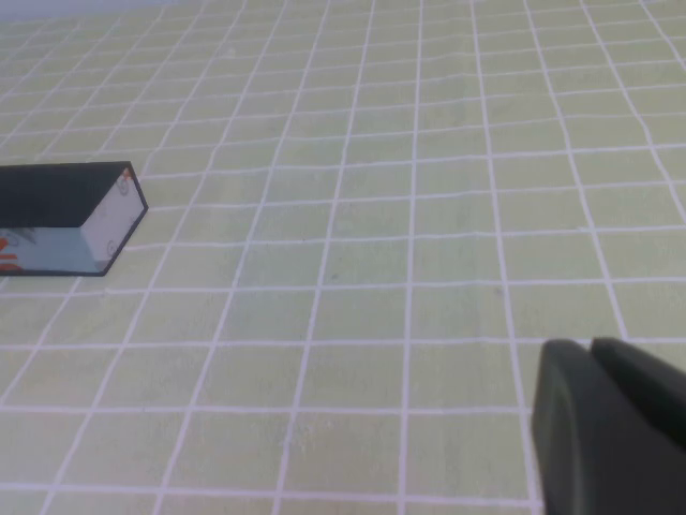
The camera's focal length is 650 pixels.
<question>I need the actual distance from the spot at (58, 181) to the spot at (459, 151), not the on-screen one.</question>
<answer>0.257 meters.</answer>
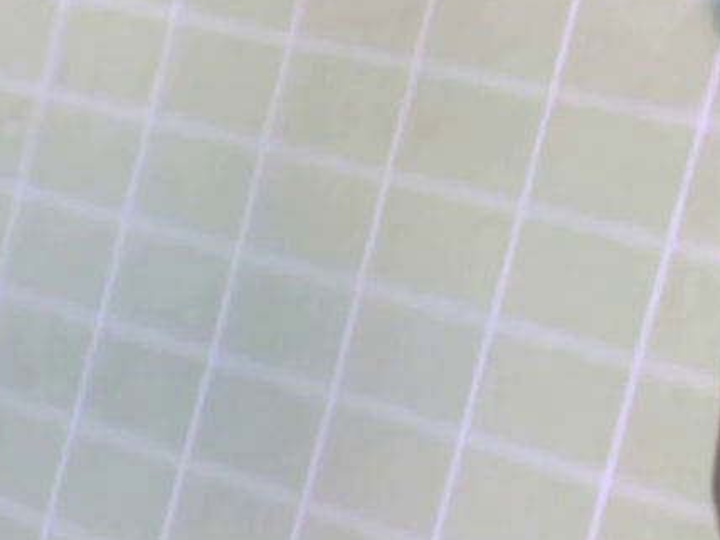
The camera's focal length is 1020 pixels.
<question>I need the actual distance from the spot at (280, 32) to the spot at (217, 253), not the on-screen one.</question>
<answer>0.082 meters.</answer>
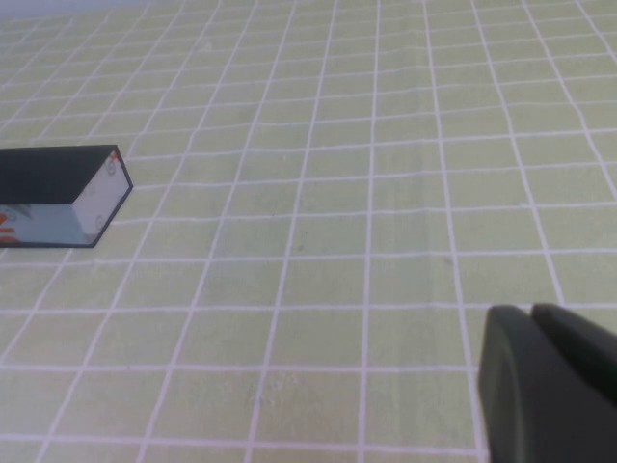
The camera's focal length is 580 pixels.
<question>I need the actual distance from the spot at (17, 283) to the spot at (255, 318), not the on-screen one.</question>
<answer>0.164 meters.</answer>
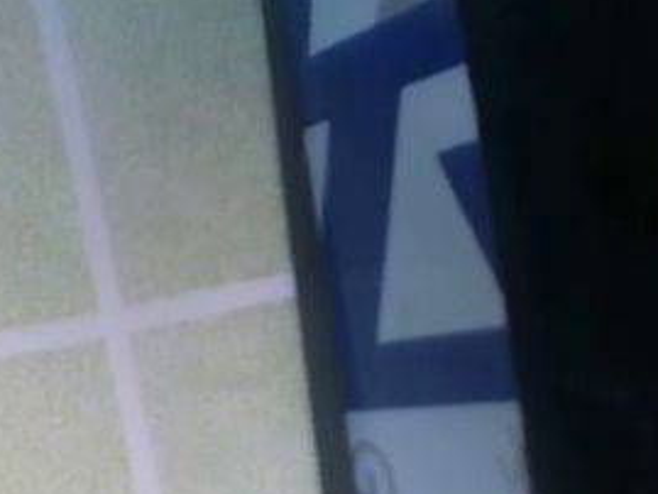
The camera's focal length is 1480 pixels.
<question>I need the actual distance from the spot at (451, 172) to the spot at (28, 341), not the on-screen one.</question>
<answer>0.048 meters.</answer>
